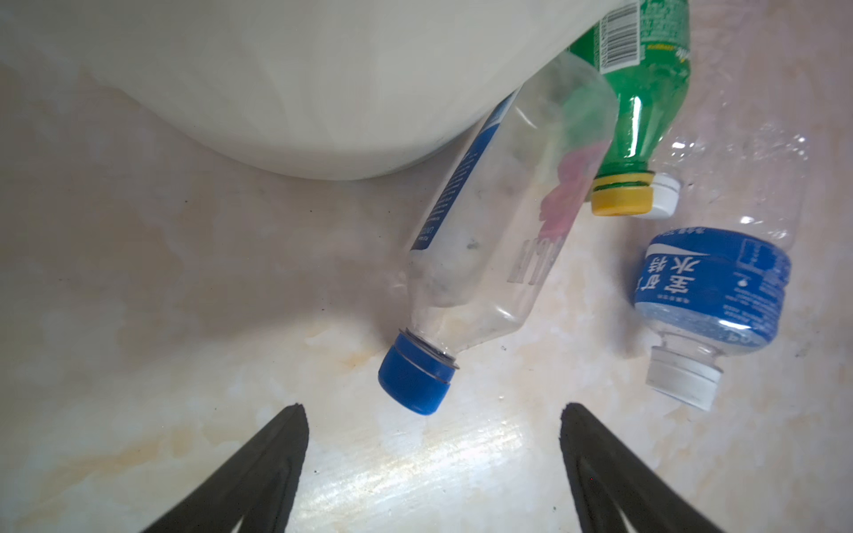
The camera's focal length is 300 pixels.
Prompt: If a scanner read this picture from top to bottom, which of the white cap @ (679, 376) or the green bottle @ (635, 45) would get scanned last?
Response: the white cap

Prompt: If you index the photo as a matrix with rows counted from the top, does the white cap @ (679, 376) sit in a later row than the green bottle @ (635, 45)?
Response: yes

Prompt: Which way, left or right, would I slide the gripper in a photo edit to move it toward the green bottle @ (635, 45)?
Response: right

